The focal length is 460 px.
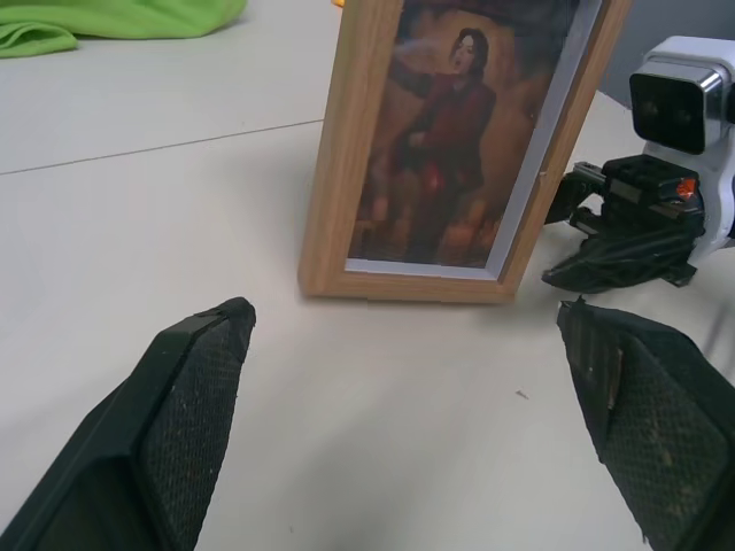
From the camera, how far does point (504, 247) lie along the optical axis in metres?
0.253

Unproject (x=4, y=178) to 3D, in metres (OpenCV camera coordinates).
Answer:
(-0.202, -0.055, 0.248)

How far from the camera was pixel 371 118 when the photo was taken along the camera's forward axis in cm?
19.8

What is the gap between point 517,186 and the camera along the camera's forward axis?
0.241m

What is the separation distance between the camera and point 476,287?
0.256 meters

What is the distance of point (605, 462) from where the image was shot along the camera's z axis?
8.2cm

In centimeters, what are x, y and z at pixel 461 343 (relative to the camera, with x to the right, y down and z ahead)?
(5.0, 3.6, 24.4)

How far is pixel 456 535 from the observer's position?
6.68 inches

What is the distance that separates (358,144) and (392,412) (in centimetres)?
12.1

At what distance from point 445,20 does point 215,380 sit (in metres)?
0.176

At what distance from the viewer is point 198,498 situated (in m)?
0.072

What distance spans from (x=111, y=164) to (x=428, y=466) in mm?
251

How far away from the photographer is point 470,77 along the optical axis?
0.206 meters

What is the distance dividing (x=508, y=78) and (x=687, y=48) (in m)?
0.097

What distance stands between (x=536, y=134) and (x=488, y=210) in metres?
0.045

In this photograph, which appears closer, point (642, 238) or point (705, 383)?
point (705, 383)

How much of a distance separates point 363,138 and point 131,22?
0.346m

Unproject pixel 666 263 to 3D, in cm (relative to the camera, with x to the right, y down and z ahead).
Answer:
(15.7, -0.7, 23.5)

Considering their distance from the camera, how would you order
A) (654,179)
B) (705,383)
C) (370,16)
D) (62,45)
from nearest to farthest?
(705,383)
(370,16)
(654,179)
(62,45)

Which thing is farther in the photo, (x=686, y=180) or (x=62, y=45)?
(x=62, y=45)

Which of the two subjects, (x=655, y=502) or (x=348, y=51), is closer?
(x=655, y=502)

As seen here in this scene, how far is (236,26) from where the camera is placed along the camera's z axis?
460mm

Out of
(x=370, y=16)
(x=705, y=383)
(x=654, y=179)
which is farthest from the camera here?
(x=654, y=179)
